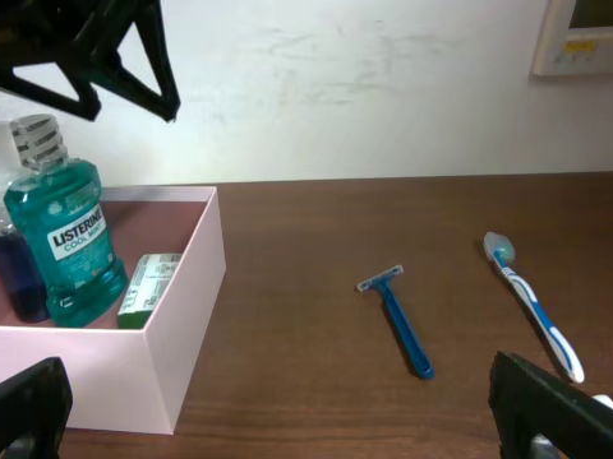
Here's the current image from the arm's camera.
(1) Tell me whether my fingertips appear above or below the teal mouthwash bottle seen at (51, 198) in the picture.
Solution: below
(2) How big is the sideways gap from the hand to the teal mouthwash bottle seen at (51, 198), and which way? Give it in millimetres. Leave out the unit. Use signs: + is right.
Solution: -159
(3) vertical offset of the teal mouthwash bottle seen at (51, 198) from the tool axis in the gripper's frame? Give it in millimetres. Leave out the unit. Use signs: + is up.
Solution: -34
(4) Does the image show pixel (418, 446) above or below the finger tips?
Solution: below
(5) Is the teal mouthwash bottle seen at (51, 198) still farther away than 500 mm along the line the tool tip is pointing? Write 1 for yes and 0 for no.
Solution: 0
